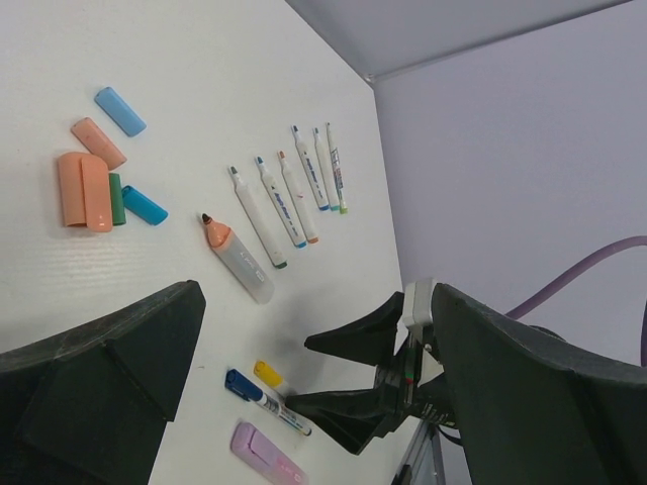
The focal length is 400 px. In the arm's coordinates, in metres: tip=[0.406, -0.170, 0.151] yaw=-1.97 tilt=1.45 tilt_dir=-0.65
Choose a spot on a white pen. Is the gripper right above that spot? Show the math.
White pen: pixel (290, 222)
Going straight down, the gripper lands at: (75, 319)
Gap right in the picture ~ 0.193 m
Gap up in the picture ~ 0.142 m
Picture right, in the arm's axes = (cos(yaw), sin(yaw)) = (cos(-1.97), sin(-1.97)) = (-0.389, -0.921)
Picture up, in the arm's axes = (-sin(yaw), cos(yaw)) = (0.921, -0.389)
Move = gap right * picture right + gap up * picture up = 0.193 * (-0.389, -0.921) + 0.142 * (0.921, -0.389) = (0.056, -0.233) m
Target = tip + move = (0.406, -0.170) + (0.056, -0.233) = (0.462, -0.403) m
Distance to move = sqrt(0.056**2 + (-0.233)**2) = 0.240 m
Lined up (within 0.02 m)? 0.240 >= 0.02, so no
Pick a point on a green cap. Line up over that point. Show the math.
Green cap: pixel (115, 181)
Going straight down, the gripper lands at: (75, 319)
Gap right in the picture ~ -0.006 m (as if seen from straight overhead; perspective puts the point's pixel right of the landing spot)
Gap up in the picture ~ 0.079 m
Picture right, in the arm's axes = (cos(yaw), sin(yaw)) = (cos(-1.97), sin(-1.97)) = (-0.389, -0.921)
Picture up, in the arm's axes = (-sin(yaw), cos(yaw)) = (0.921, -0.389)
Move = gap right * picture right + gap up * picture up = -0.006 * (-0.389, -0.921) + 0.079 * (0.921, -0.389) = (0.075, -0.025) m
Target = tip + move = (0.406, -0.170) + (0.075, -0.025) = (0.481, -0.195) m
Distance to move = sqrt(0.075**2 + (-0.025)**2) = 0.079 m
Lined up to begin with (within 0.02 m)? 0.079 >= 0.02, so no
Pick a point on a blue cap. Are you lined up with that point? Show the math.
Blue cap: pixel (237, 383)
Going straight down, the gripper lands at: (75, 319)
Gap right in the picture ~ 0.133 m
Gap up in the picture ~ -0.023 m
Picture right, in the arm's axes = (cos(yaw), sin(yaw)) = (cos(-1.97), sin(-1.97)) = (-0.389, -0.921)
Picture up, in the arm's axes = (-sin(yaw), cos(yaw)) = (0.921, -0.389)
Move = gap right * picture right + gap up * picture up = 0.133 * (-0.389, -0.921) + (-0.023) * (0.921, -0.389) = (-0.073, -0.114) m
Target = tip + move = (0.406, -0.170) + (-0.073, -0.114) = (0.333, -0.284) m
Distance to move = sqrt((-0.073)**2 + (-0.114)**2) = 0.135 m
Lined up (within 0.02 m)? 0.135 >= 0.02, so no
